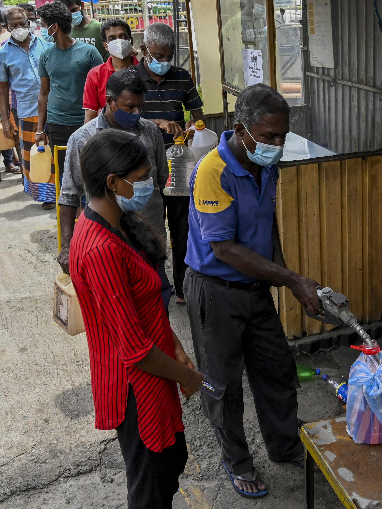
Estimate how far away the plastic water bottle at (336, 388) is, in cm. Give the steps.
Edges: (324, 374), (346, 403)
True size ≈ 18.7 cm
Apparent size = √((346 - 324)² + (403 - 374)²) = 36 px
Focal length ≈ 640 px
Distance from the camera = focal length · true size / apparent size = 640 · 18.7 / 36 = 332.4 cm
